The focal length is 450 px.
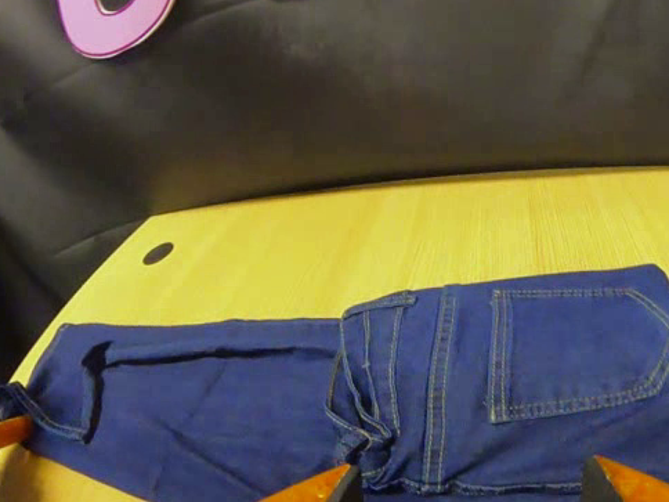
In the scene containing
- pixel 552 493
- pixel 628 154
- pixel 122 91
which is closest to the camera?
pixel 552 493

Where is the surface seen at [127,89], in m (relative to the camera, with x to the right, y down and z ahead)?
(-0.365, -0.299, 0.633)

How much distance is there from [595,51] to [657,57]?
0.272 ft

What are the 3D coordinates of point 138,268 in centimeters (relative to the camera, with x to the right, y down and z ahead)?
(-33.4, 2.6, 69.5)

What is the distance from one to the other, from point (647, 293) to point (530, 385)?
12.4cm

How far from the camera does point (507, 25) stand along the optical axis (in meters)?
0.438

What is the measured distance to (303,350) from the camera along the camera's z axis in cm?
37.9

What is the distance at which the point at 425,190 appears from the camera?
1.984 ft

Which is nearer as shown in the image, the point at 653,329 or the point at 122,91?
the point at 653,329

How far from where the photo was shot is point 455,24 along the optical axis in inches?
18.04

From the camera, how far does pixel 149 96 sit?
25.04 inches

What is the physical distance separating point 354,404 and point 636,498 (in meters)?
0.212

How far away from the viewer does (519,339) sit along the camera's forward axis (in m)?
0.254

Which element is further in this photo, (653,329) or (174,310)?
(174,310)

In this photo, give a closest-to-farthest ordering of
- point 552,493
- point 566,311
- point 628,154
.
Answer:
point 552,493
point 566,311
point 628,154

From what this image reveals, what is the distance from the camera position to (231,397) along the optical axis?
1.191 feet

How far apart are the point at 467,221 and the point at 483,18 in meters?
0.287

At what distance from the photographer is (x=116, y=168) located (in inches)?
29.59

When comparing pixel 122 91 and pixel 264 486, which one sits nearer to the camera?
pixel 264 486

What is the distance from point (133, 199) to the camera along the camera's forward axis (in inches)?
31.59

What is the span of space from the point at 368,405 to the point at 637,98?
513 millimetres

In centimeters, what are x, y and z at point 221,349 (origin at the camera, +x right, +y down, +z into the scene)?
(-11.5, 10.4, 41.7)

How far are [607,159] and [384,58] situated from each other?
0.335 metres
